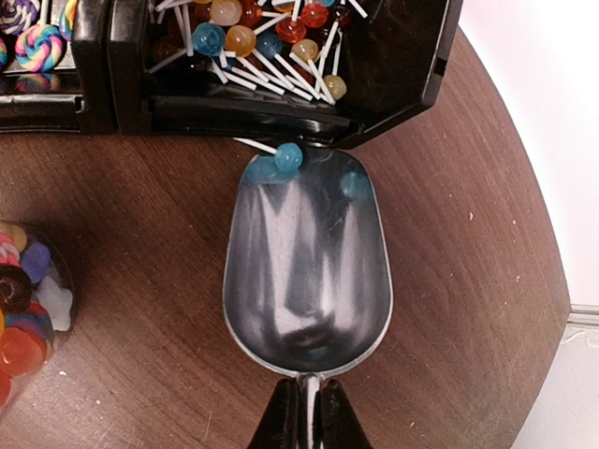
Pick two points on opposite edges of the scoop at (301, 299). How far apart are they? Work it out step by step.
Real span: about 5.8 cm
Opposite edges: (223, 309), (391, 288)
Apparent span = sqrt((391 - 223)^2 + (309 - 288)^2) = 169 px
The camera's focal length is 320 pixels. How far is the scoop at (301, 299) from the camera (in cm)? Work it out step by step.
Depth = focal length * real span / apparent span = 320 * 5.8 / 169 = 11.0 cm
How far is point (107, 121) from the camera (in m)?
0.098
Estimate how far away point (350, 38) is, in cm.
14.6
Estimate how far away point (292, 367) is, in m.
0.092
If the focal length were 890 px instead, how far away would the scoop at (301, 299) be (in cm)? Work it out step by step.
Depth = focal length * real span / apparent span = 890 * 5.8 / 169 = 30.5 cm
